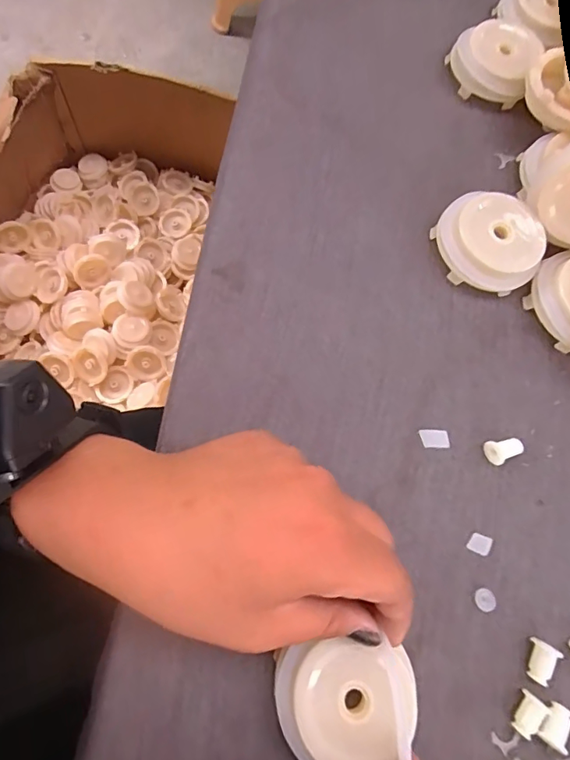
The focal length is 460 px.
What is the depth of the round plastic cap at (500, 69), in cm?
29.4
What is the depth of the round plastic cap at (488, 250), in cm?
25.6
